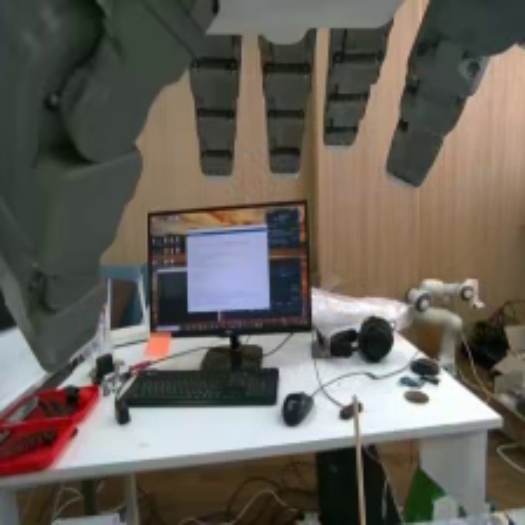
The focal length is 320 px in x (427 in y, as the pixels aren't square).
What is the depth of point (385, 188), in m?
2.540
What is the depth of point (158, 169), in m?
2.611
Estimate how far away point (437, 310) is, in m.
2.462
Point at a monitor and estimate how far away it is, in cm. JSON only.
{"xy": [240, 270], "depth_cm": 104.4}
